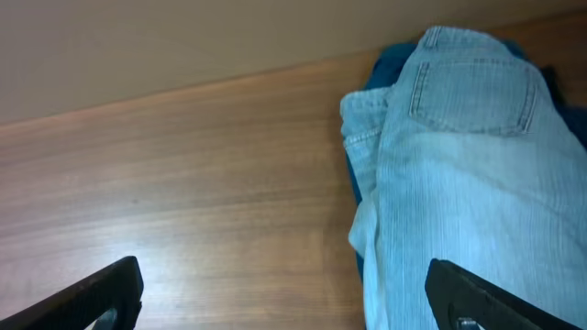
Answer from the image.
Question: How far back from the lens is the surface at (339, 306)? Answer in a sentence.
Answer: Measured from the camera, the surface at (339, 306) is 35.1cm away.

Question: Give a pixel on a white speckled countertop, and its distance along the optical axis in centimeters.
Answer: This image doesn't seem to have a white speckled countertop in it.

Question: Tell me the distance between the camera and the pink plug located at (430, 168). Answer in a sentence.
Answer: I don't see any pink plug in this image.

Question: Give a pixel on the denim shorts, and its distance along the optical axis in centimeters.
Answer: (459, 183), 29.7cm

